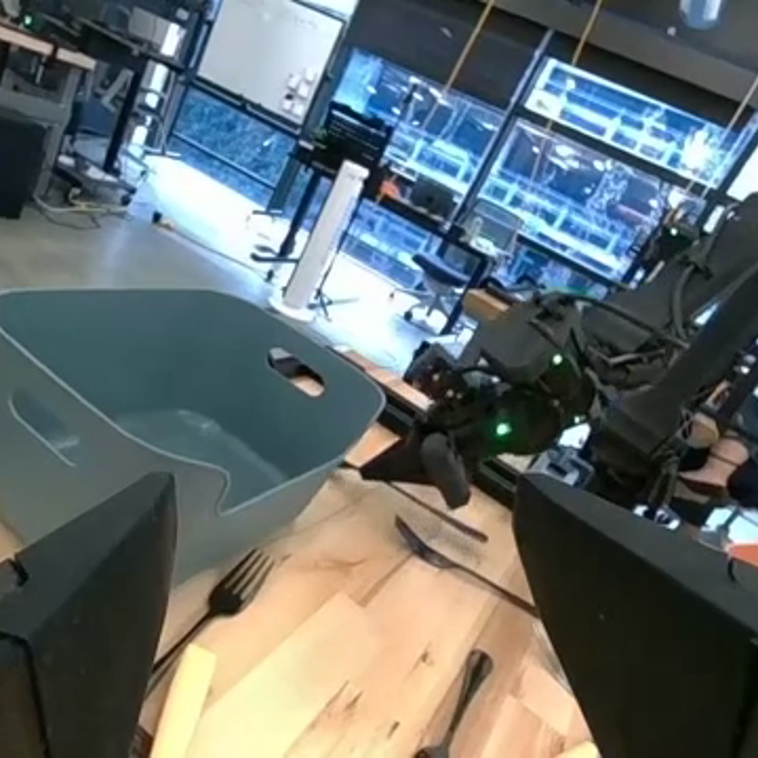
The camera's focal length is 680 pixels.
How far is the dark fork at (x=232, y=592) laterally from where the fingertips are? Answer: 1.7 inches to the left
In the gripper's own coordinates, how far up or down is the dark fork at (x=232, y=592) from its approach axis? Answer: 8.4 inches down
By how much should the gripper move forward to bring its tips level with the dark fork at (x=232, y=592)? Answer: ~10.3 inches
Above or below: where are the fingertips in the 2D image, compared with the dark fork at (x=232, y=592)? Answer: above
